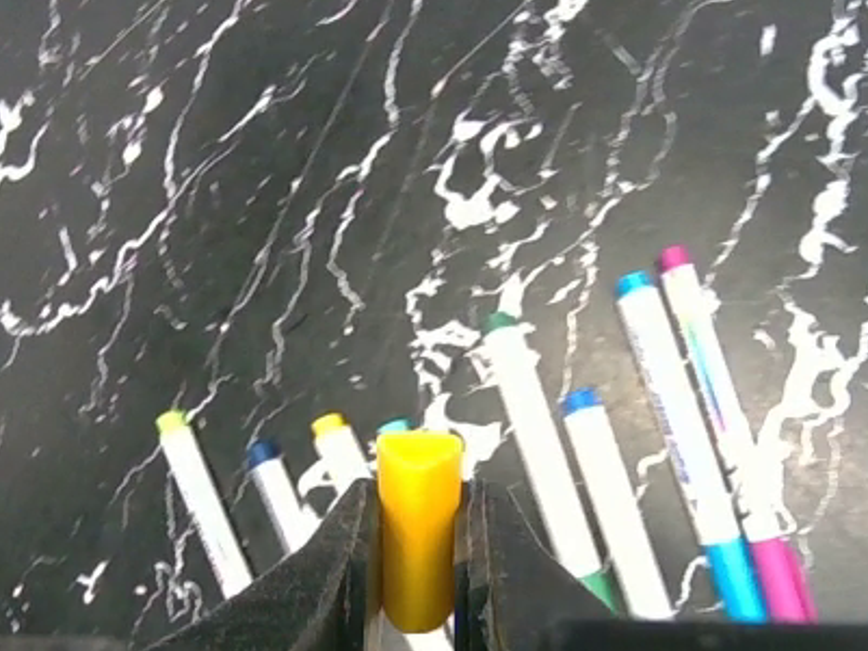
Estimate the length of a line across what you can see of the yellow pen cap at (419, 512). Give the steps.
Actual span ≈ 3.2 cm
Edges: (419, 431), (419, 632)
Apparent span = 632 − 431 = 201 px
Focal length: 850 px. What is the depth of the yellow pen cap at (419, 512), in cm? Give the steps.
Distance = focal length × actual span ÷ apparent span = 850 × 3.2 ÷ 201 = 13.5 cm
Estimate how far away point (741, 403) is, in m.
0.28
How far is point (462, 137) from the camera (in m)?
0.31
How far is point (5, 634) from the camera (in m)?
0.32
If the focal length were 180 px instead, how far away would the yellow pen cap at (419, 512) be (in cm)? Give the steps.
Distance = focal length × actual span ÷ apparent span = 180 × 3.2 ÷ 201 = 2.9 cm
